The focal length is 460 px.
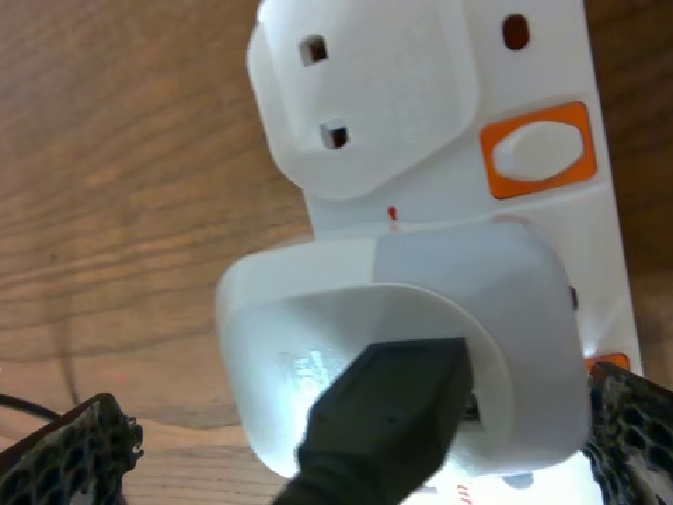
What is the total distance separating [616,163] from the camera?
0.107m

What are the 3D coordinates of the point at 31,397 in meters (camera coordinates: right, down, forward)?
(-0.146, 0.070, 0.217)

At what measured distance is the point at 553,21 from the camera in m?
0.086

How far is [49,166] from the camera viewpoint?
6.88 inches

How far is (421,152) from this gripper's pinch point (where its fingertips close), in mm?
58

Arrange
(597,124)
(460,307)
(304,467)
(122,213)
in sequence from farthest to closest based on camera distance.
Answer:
(122,213), (597,124), (460,307), (304,467)

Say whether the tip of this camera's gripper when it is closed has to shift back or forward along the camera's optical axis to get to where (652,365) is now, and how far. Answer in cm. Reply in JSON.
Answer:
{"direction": "forward", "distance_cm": 2.0}

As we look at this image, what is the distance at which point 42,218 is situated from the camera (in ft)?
0.601

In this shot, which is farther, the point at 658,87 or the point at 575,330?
the point at 658,87

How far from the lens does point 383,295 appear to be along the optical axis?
0.072 metres

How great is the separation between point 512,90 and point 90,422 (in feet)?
0.327

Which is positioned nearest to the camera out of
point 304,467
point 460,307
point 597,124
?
point 304,467

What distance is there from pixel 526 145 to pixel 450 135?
15 mm

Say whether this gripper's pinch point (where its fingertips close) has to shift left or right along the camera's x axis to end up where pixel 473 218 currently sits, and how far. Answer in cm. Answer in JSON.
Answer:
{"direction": "right", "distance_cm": 2.9}

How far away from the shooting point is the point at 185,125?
0.487 feet

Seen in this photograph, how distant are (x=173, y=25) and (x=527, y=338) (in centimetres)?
13.7

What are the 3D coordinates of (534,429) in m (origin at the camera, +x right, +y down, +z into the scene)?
(0.031, 0.028, 0.071)

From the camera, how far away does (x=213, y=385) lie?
171 millimetres

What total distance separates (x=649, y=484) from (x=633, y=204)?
0.063m

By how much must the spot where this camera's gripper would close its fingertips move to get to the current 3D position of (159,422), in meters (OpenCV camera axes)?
(-0.073, 0.036, 0.093)

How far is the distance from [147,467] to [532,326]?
18.9 centimetres

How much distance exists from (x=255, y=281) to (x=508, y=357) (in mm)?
45

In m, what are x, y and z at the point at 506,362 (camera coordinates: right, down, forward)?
(0.026, 0.016, 0.068)

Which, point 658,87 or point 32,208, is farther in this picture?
point 32,208

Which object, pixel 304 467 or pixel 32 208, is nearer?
pixel 304 467

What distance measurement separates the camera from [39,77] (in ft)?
0.542

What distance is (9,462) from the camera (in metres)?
0.066
